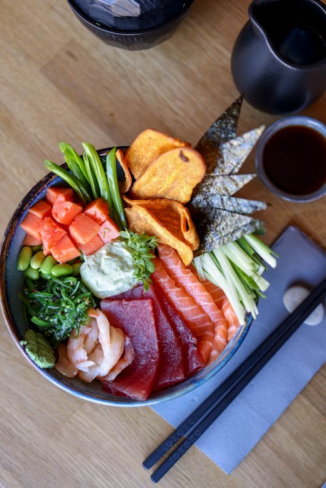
Operator: How long is the sweet potato chip seen at <171, 176>, measured along its longest visible side, in centimetres?
Robot: 5.4
Operator: Let's figure out how wide the sweet potato chip seen at <171, 176> is. (in centimetres)
Robot: 3.6
Operator: Sanity check: how long is the raw fish slice seen at <197, 295> really, in centimetres?
Robot: 8.5
Operator: Determine the physical width of the cooked shrimp seen at <103, 348>. (in centimetres)
Robot: 1.9
Operator: Planning a pinch grasp on the diced papaya seen at <51, 233>: how wide is it, in centimetres?
Robot: 1.7
